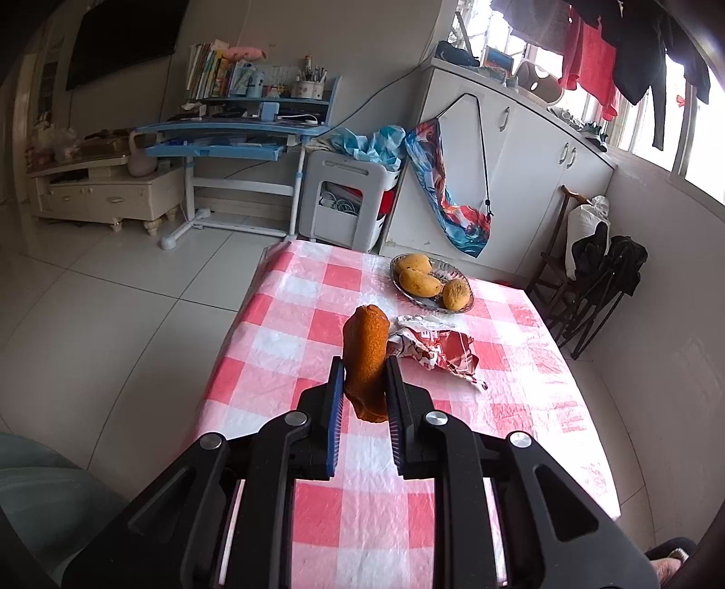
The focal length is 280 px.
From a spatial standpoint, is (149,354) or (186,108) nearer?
(149,354)

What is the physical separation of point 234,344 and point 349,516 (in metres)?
0.209

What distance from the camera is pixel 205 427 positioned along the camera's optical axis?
0.198 metres

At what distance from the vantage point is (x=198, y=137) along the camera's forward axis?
81.3cm

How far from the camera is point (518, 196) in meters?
1.183

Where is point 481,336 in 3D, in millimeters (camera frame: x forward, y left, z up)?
(393, -183, -64)

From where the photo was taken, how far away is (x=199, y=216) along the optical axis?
4.304 ft

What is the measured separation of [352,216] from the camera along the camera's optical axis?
119.6cm

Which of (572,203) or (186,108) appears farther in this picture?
(572,203)

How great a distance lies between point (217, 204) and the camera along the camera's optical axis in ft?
4.593

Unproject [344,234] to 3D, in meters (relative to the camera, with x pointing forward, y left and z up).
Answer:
(1.251, 0.074, 0.273)

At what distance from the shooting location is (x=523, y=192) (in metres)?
1.170

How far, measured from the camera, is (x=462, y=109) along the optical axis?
37.25 inches

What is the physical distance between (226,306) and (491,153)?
1.284m

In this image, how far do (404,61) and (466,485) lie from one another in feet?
4.968

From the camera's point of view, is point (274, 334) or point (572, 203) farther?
point (572, 203)

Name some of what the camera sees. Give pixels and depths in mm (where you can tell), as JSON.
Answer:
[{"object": "blue-and-white desk", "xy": [236, 131]}, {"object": "crumpled red-and-white snack wrapper", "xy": [435, 350]}, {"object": "shallow glass dish", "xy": [461, 277]}, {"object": "red-and-white checked tablecloth", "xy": [289, 335], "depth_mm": 314}, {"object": "white cabinet", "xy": [522, 151], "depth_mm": 1037}]

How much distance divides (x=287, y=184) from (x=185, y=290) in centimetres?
72.6
